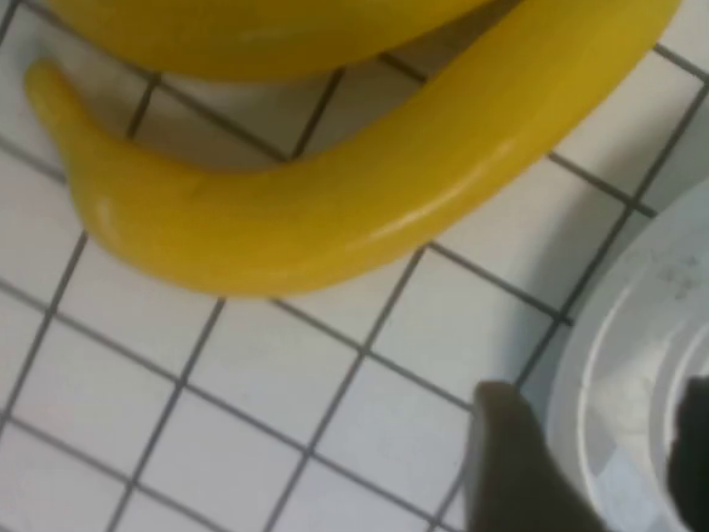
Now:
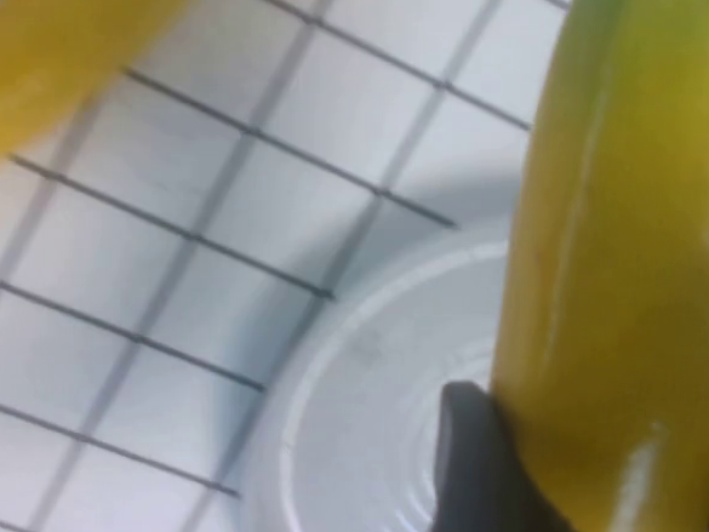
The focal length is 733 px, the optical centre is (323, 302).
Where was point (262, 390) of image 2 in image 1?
[559, 317]
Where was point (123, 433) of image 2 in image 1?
[405, 346]
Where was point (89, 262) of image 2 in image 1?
hidden
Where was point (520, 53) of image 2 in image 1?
out of view
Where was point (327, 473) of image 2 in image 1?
[622, 416]
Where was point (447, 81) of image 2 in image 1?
out of view
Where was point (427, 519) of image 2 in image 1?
on the gripper
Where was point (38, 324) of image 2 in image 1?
hidden
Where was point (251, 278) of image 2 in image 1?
[565, 192]
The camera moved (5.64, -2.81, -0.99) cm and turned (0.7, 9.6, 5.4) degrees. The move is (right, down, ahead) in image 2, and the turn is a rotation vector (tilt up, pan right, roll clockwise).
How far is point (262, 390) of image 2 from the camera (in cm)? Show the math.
In image 1: (559, 317)
Lens distortion: small
Without the rotation = (559, 317) rotated by (-0.7, -9.6, -5.4) degrees = (430, 309)
Disparity in x = 430 − 262 = 168 px
Pixels from centre = 430 − 323 = 107 px
Depth = (focal length × move right − pixels from centre × move ahead) / disparity = (733 × 5.64 − 107 × (-0.99)) / 168 = (4134.12 − (-105.93)) / 168 = 4240.05 / 168 = 25.2 cm
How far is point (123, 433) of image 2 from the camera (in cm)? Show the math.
In image 1: (405, 346)
Lens distortion: small
Without the rotation = (405, 346) rotated by (-0.7, -9.6, -5.4) degrees = (286, 353)
Disparity in x = 286 − 123 = 163 px
Pixels from centre = 286 − 323 = -37 px
Depth = (focal length × move right − pixels from centre × move ahead) / disparity = (733 × 5.64 − (-37) × (-0.99)) / 163 = (4134.12 − 36.63) / 163 = 4097.49 / 163 = 25.1 cm
